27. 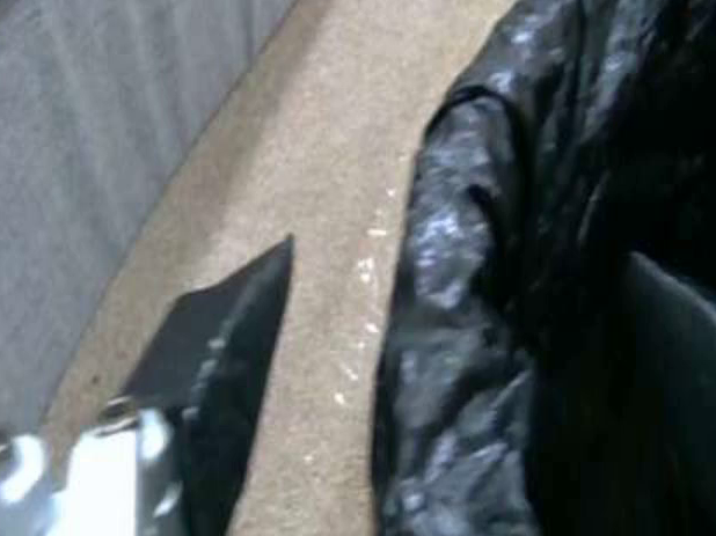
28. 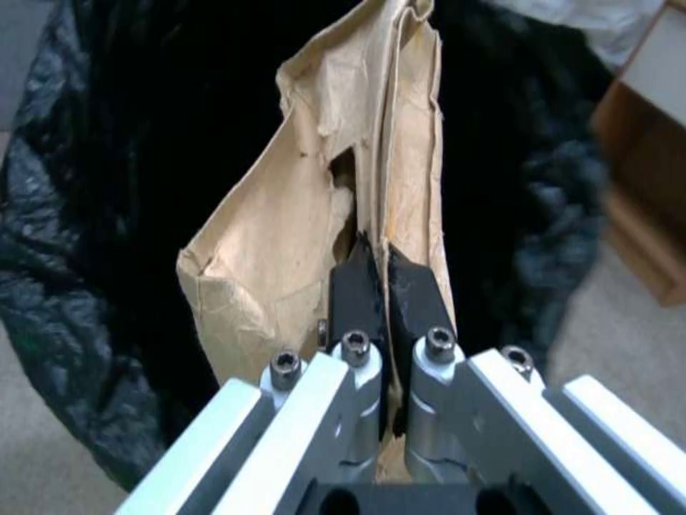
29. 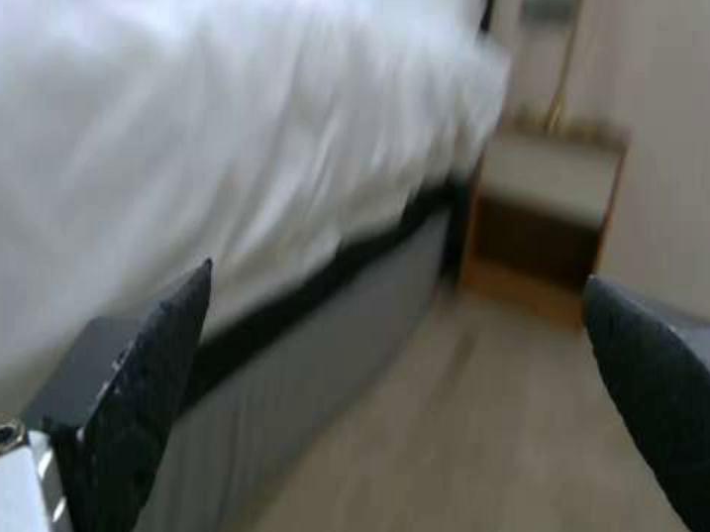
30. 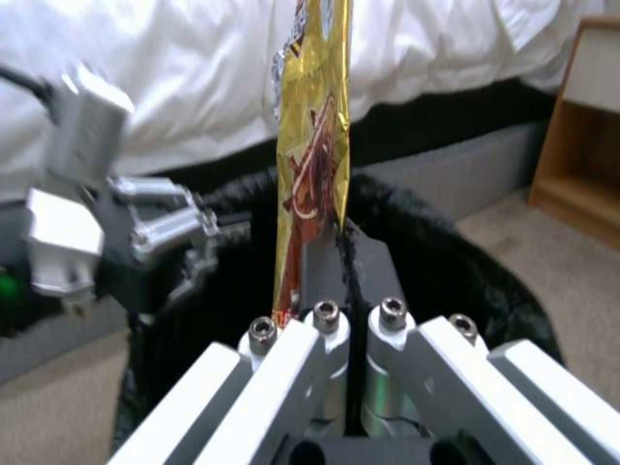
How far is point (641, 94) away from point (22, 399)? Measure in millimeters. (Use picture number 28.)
1330 millimetres.

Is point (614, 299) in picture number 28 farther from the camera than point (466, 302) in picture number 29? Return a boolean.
False

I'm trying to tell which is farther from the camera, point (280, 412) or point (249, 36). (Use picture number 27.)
Point (249, 36).

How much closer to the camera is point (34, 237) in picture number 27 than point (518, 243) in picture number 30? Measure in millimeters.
583 millimetres.

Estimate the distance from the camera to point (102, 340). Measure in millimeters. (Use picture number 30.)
671 millimetres.

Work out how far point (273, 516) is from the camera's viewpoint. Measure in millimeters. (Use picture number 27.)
374 millimetres.

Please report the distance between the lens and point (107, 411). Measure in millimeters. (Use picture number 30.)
576 millimetres.

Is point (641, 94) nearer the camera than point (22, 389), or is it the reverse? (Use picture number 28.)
Point (22, 389).

